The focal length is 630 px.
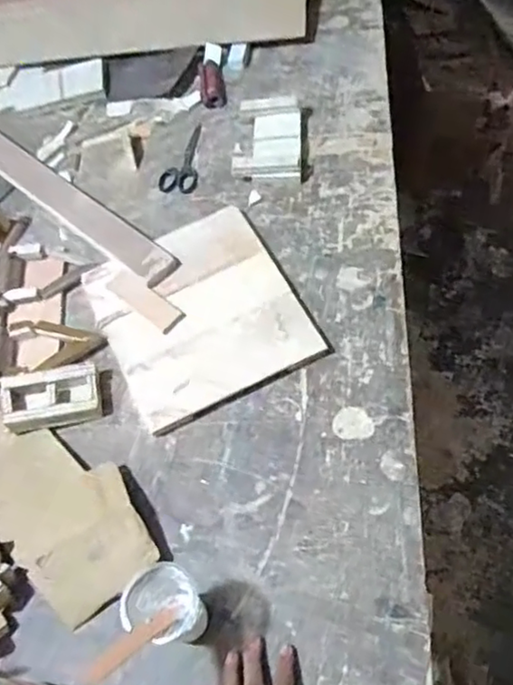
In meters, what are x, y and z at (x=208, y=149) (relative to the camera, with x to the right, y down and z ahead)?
(-0.074, -0.302, 1.024)

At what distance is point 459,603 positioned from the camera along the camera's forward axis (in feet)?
4.59

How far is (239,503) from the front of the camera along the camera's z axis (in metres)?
0.70

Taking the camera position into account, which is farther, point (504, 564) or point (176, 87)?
point (504, 564)

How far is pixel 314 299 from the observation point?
837 millimetres

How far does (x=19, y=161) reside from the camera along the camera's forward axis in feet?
3.47

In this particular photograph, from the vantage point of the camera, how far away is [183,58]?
1119mm

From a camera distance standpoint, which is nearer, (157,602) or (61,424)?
(157,602)

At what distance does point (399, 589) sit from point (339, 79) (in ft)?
2.71

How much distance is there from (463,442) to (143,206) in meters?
1.03

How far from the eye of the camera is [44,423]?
2.560 ft

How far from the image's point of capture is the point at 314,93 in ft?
3.47

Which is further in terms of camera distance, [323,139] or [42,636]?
[323,139]

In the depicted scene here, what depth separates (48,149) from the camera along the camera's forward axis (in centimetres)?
106.9

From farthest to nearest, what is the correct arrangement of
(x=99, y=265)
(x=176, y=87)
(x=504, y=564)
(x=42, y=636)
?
(x=504, y=564)
(x=176, y=87)
(x=99, y=265)
(x=42, y=636)

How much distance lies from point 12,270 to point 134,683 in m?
0.58

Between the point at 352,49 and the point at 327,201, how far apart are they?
0.36 metres

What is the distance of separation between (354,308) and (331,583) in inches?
13.80

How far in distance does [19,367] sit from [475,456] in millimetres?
1159

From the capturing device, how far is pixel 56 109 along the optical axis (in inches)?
44.35

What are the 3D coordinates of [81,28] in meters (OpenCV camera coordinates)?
(-0.338, -0.608, 1.289)

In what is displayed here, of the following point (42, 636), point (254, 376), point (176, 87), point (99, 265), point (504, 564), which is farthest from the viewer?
point (504, 564)

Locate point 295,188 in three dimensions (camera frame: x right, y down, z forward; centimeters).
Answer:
(5.9, -22.6, 95.3)
